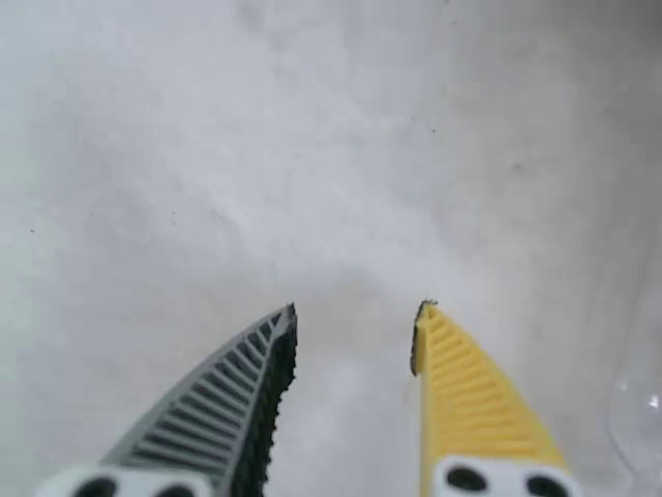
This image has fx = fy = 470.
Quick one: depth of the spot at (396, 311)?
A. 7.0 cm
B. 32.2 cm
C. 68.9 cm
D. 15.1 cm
D
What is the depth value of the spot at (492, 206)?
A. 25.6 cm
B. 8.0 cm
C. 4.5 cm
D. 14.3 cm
D
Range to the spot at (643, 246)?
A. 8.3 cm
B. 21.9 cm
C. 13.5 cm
C
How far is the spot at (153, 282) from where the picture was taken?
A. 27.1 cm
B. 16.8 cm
B
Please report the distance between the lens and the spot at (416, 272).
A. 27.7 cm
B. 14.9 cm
B
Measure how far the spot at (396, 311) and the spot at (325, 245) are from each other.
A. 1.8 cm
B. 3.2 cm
B
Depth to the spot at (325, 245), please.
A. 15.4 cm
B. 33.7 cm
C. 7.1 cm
A
